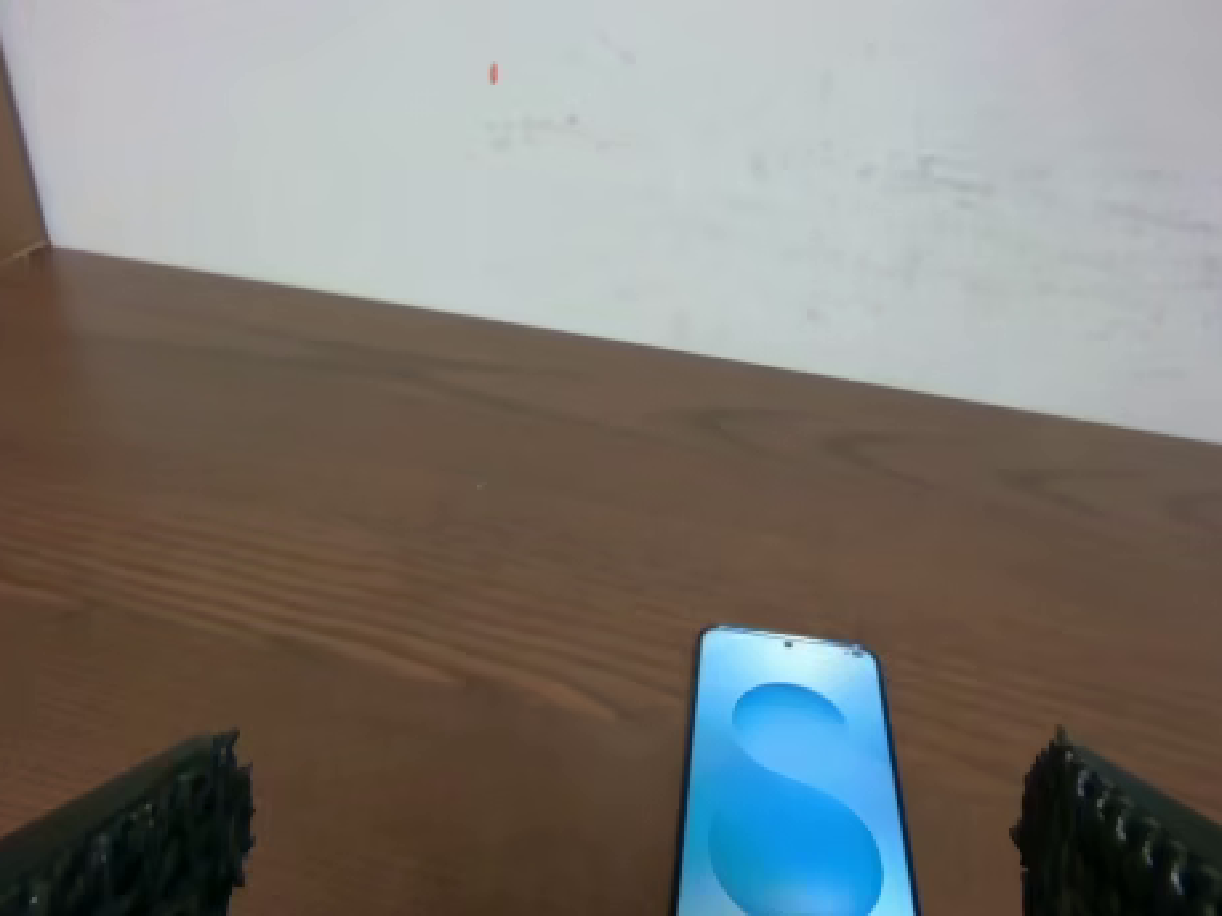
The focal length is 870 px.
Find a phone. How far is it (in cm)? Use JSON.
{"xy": [792, 882], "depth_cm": 26.4}
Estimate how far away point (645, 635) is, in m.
0.364
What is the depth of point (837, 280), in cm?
58.0
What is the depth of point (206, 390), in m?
0.502
